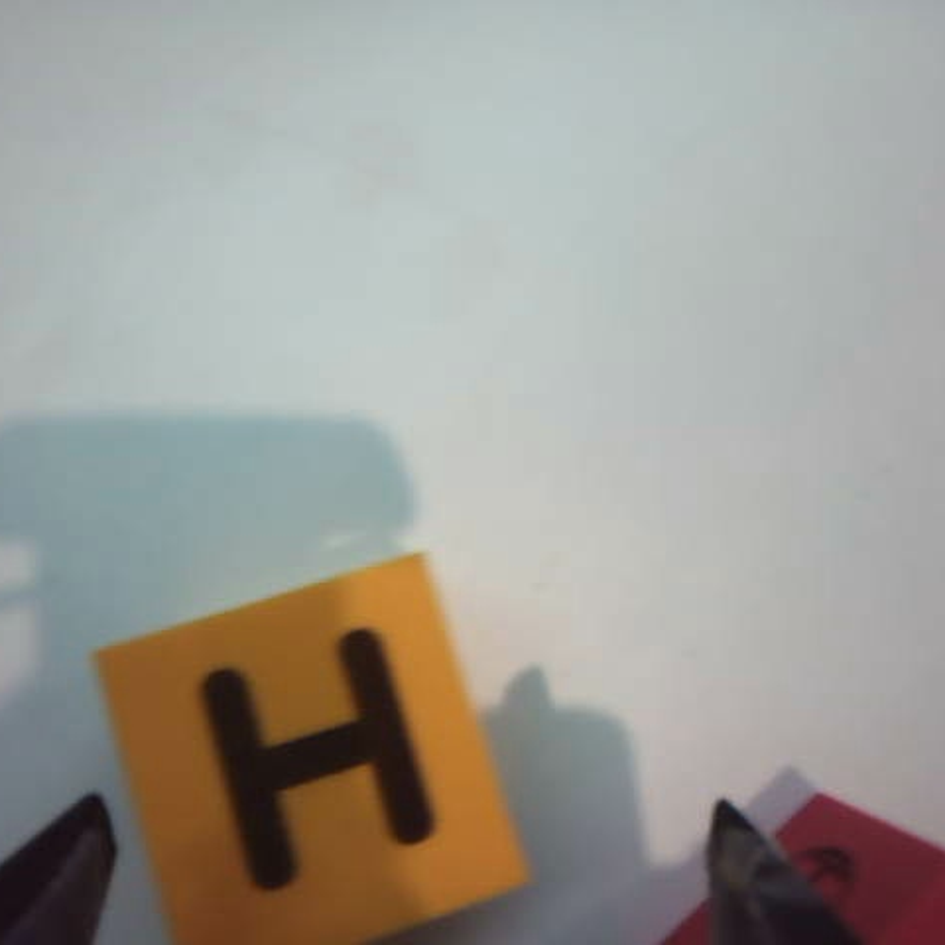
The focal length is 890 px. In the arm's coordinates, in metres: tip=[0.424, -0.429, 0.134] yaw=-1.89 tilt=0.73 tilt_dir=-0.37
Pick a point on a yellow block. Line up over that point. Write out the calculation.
Yellow block: at (355, 875)
Going straight down, the gripper lands at: (414, 791)
Error right in the picture ≈ -0.008 m
Error up in the picture ≈ -0.012 m
Picture right, in the arm's axes = (cos(yaw), sin(yaw)) = (cos(-1.89), sin(-1.89)) = (-0.314, -0.949)
Picture up, in the arm's axes = (-sin(yaw), cos(yaw)) = (0.949, -0.314)
Move = error right × picture right + error up × picture up = -0.008 × (-0.314, -0.949) + (-0.012) × (0.949, -0.314) = (-0.009, 0.011) m
Target = tip + move = (0.424, -0.429) + (-0.009, 0.011) = (0.415, -0.418) m
Length of the move = √((-0.009)² + 0.011²) = 0.014 m
Lined up to begin with (within 0.02 m)? 0.014 < 0.02, so yes
